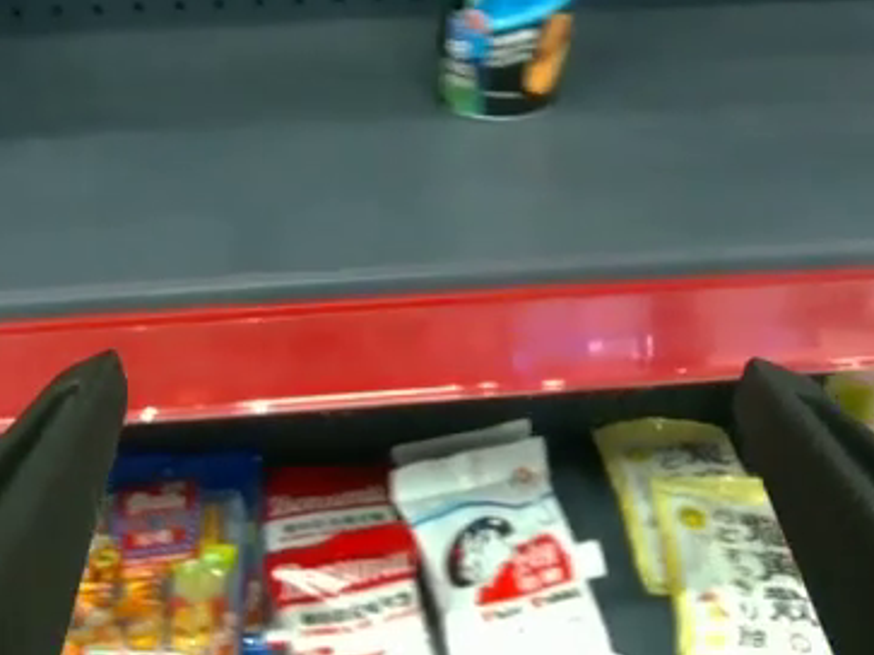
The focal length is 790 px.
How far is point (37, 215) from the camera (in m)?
0.33
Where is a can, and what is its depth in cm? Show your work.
Location: (504, 30)
Opposite edges: (439, 44), (569, 44)
Apparent size = 569 - 439 = 130 px
True size: about 6.2 cm
Distance from the camera = focal length * true size / apparent size = 790 * 6.2 / 130 = 37.7 cm
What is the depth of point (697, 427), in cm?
78.5
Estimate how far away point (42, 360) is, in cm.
27.9
